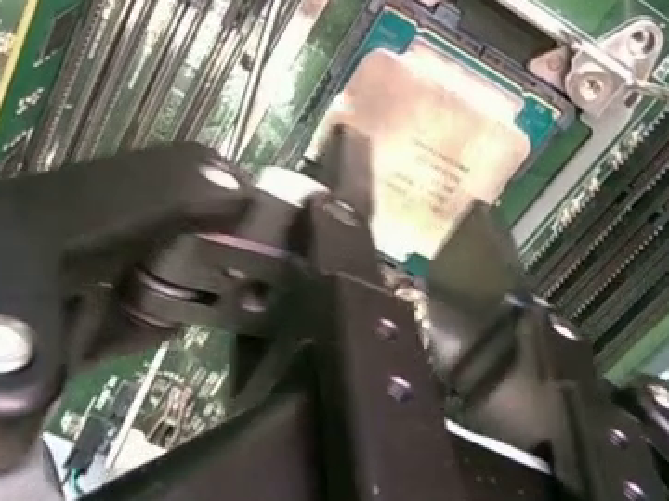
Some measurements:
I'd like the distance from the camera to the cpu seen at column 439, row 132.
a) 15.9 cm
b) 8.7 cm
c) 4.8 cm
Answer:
a
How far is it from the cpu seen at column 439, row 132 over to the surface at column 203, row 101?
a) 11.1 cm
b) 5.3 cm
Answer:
b
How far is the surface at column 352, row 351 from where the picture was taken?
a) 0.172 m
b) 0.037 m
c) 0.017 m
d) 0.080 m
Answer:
d
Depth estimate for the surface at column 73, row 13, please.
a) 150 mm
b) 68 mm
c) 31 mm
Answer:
a
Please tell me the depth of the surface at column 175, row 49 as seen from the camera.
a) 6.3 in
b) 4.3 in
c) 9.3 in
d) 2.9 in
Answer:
a
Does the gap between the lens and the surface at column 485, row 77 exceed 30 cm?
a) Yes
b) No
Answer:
b
